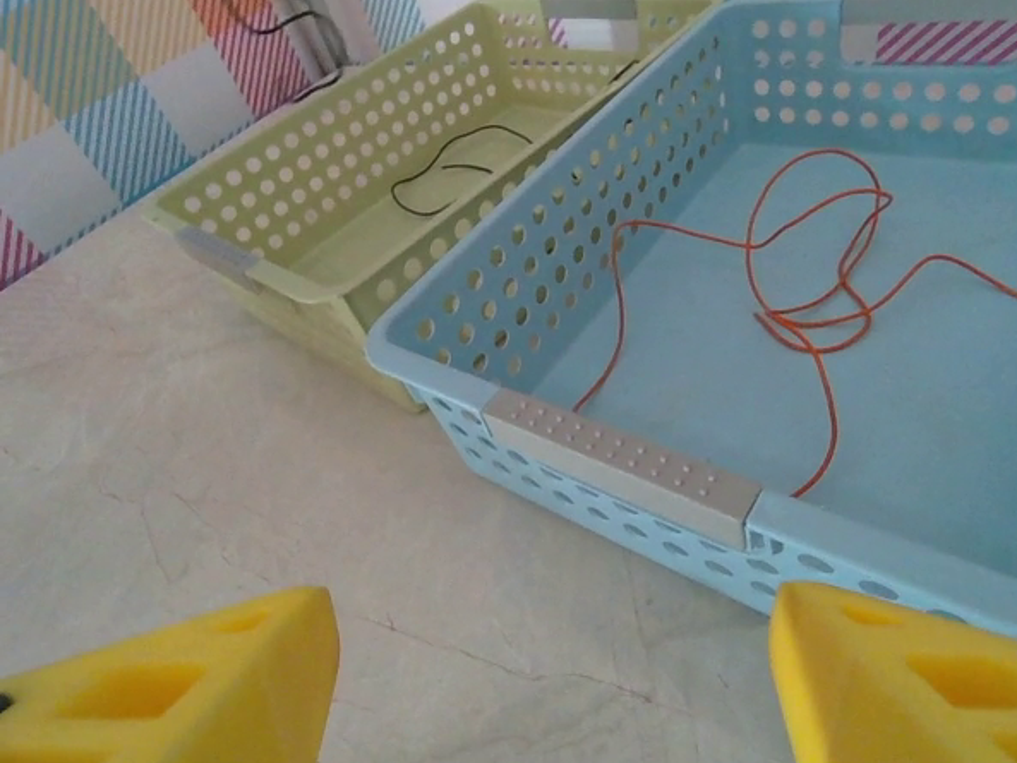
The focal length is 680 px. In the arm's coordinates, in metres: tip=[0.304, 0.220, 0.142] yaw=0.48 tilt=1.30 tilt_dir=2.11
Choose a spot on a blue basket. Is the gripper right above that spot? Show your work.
Blue basket: pixel (618, 456)
Where the gripper would land: below the image
Gap right in the image ≈ 0.007 m
Gap up in the image ≈ 0.063 m
Image right, in the arm's axes = (cos(yaw), sin(yaw)) = (cos(0.48), sin(0.48)) = (0.887, 0.462)
Image up, in the arm's axes = (-sin(yaw), cos(yaw)) = (-0.462, 0.887)
Move = gap right × image right + gap up × image up = 0.007 × (0.887, 0.462) + 0.063 × (-0.462, 0.887) = (-0.023, 0.059) m
Goal = tip + move = (0.304, 0.220) + (-0.023, 0.059) = (0.281, 0.279) m
Distance to move = √((-0.023)² + 0.059²) = 0.063 m
Lined up (within 0.02 m)? 0.063 ≥ 0.02, so no
